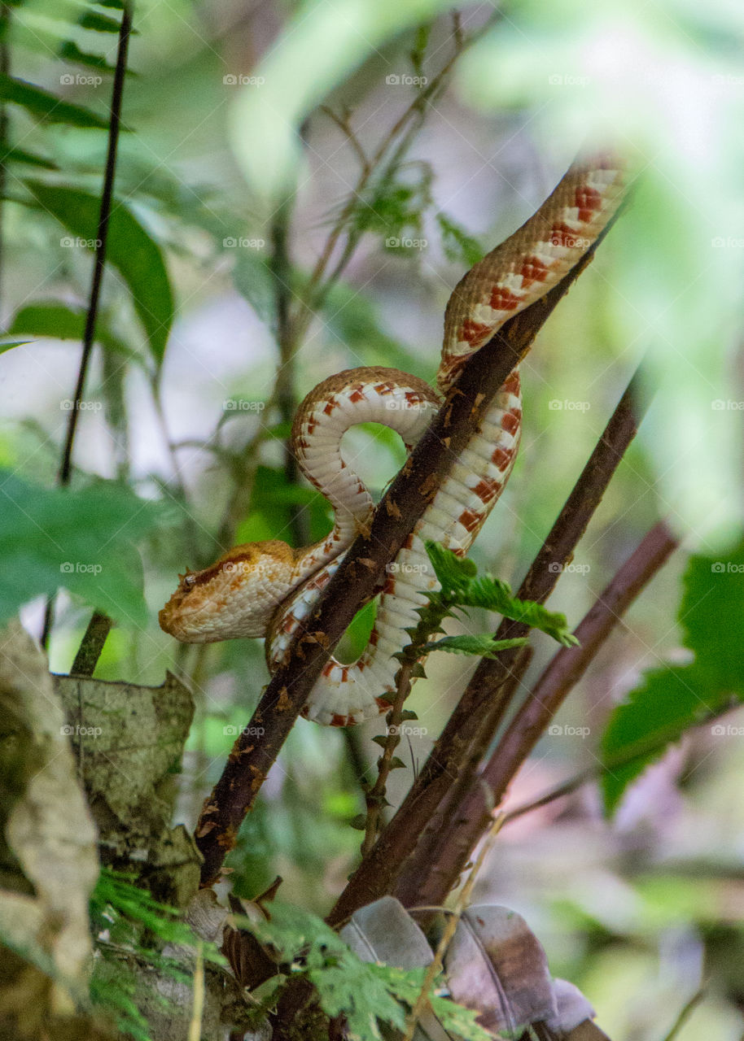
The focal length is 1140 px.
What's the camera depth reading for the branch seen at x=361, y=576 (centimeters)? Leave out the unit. 23
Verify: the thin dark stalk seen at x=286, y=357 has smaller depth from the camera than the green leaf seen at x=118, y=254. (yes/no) No
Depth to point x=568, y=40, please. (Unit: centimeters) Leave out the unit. 30
